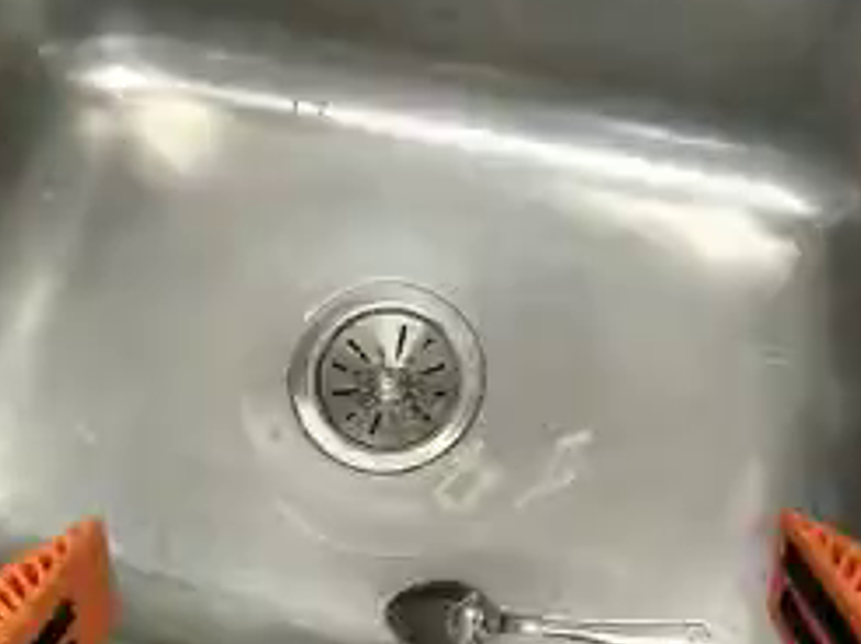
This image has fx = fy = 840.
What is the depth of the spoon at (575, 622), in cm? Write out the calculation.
Actual size ~ 16.5 cm
Opposite edges: (386, 617), (708, 627)
Size in the image = sqrt((708 - 386)**2 + (627 - 617)**2) = 322 px
Depth = focal length * actual size / size in the image = 840 * 16.5 / 322 = 43.0 cm
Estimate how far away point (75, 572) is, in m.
0.17
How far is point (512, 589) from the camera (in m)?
0.44
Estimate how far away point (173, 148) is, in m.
0.51
